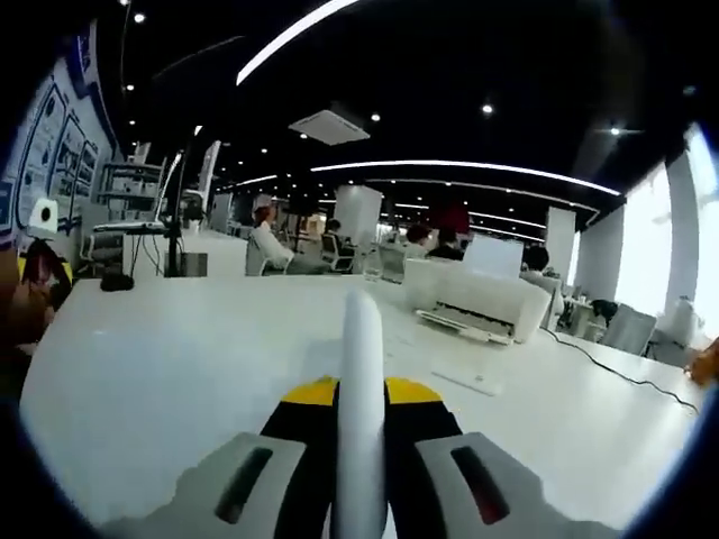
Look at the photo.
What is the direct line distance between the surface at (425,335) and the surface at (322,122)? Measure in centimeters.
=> 327.7cm
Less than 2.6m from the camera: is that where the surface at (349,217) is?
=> no
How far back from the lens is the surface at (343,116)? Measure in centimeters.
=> 266.6cm
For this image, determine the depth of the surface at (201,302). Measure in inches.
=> 16.5in
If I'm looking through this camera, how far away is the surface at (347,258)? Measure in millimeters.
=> 3840mm
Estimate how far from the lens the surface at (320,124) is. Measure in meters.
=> 2.843m
